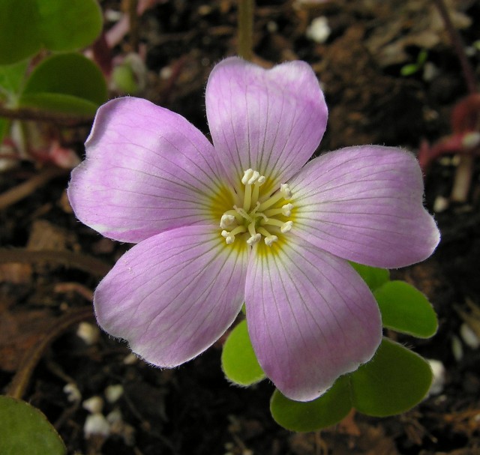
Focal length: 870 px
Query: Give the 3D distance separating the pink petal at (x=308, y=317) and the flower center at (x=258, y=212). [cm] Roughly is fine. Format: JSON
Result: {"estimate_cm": 1}
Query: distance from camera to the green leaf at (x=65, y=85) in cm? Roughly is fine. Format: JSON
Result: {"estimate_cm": 8}
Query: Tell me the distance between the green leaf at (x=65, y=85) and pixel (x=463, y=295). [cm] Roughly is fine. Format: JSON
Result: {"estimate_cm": 4}
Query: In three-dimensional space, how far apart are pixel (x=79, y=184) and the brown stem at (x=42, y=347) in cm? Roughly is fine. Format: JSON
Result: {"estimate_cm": 2}
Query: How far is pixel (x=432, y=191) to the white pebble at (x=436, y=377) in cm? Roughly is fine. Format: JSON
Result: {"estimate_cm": 2}
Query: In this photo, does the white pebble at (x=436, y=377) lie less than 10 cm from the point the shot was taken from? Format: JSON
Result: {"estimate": true}
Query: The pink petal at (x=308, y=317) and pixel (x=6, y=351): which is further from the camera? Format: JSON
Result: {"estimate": "pixel (x=6, y=351)"}
